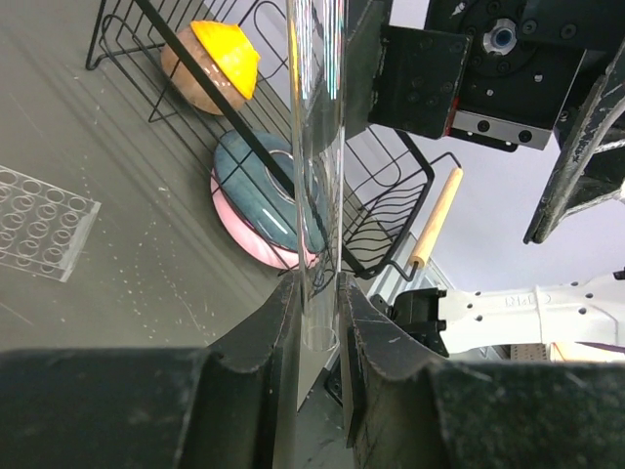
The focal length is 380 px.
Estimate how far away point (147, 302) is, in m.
0.400
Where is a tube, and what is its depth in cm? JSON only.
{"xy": [315, 21], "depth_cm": 8.6}
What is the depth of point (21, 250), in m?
0.339
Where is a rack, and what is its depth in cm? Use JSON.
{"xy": [389, 219], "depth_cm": 72.1}
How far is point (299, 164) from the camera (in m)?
0.108
